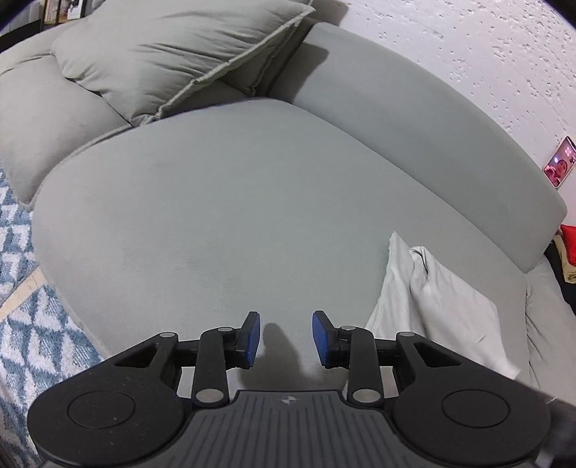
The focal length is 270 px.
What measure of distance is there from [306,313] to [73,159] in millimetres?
346

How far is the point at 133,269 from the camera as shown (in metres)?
0.200

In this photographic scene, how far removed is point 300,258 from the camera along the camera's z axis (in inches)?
10.73

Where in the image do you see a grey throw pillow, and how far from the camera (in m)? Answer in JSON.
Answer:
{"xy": [172, 53], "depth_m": 0.357}

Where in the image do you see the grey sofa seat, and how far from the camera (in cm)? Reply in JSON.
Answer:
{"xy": [223, 216], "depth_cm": 27.3}

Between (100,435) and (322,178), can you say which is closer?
(100,435)

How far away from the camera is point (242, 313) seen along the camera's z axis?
0.211m

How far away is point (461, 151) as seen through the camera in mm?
508

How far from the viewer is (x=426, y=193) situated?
20.18 inches

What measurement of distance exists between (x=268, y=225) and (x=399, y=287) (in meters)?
0.159

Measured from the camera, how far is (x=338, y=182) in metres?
0.399

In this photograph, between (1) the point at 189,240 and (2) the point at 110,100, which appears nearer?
(1) the point at 189,240

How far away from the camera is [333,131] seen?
1.769 ft

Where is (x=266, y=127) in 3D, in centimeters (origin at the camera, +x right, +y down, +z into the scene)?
(-4.2, -22.3, 44.1)

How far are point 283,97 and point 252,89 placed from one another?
8.5cm

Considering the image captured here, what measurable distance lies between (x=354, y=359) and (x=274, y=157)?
0.354 meters

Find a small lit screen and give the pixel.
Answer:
(559, 167)

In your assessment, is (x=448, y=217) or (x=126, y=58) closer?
(x=126, y=58)

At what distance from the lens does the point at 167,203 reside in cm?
25.9

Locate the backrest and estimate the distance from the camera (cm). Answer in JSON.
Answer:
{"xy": [414, 118], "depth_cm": 52.8}

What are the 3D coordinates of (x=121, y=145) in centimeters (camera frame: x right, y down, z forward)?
(-23.1, -14.5, 29.2)
